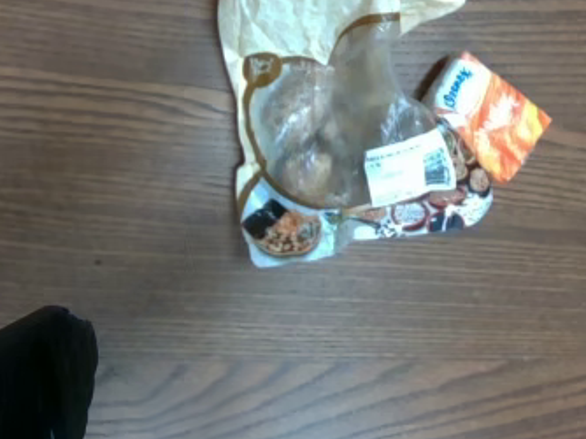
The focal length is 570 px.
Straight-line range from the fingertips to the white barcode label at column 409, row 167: 216 millimetres.
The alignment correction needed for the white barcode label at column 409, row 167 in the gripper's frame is 30 millimetres to the right and 77 millimetres down.
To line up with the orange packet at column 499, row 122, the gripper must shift right.
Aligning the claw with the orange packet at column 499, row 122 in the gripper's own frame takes 89 millimetres to the right and 72 millimetres down.
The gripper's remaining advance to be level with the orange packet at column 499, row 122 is 249 millimetres.
